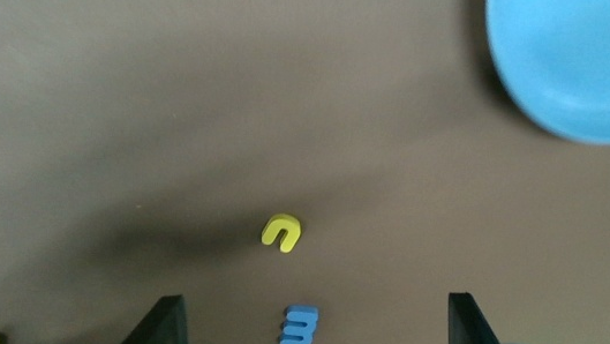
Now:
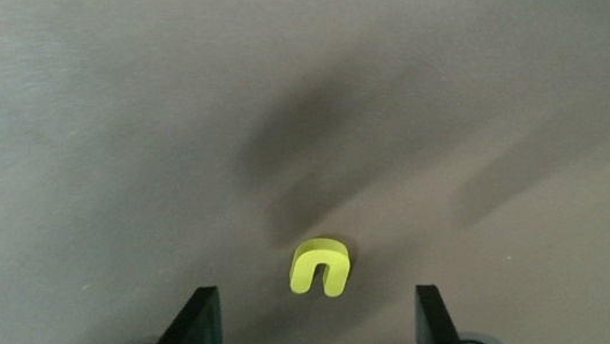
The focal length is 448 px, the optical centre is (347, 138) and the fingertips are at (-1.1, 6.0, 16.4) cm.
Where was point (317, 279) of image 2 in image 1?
[278, 238]
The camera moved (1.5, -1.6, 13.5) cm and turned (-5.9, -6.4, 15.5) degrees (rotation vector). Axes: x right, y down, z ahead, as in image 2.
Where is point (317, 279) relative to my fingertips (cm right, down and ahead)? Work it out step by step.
Match in image 1: (278, 238)
Lens distortion: small
Without the rotation = (278, 238) rotated by (5.9, 6.4, -15.5) degrees = (351, 198)
Shift in y = 198 − 279 = -81 px
Pixels from centre = 198 − 138 = 60 px
Depth = (focal length × move down − pixels from centre × move ahead) ÷ shift = (448 × (-1.6) − 60 × 13.5) ÷ (-81) = (-716.8 − 810) ÷ (-81) = -1526.8 ÷ (-81) = 18.8 cm
Right of the camera = (x − centre x) × depth ÷ focal length = (317 − 347) × 18.8 ÷ 448 = -1.3 cm
Down from the camera = (y − centre y) × depth ÷ focal length = (279 − 138) × 18.8 ÷ 448 = 5.9 cm
Offset = (right, down, depth) − fingertips = (-1.3, 5.9, 18.8) − (-1.1, 6.0, 16.4) = (-0.2, -0.1, 2.4) cm
Is that point where the fingertips would close? no
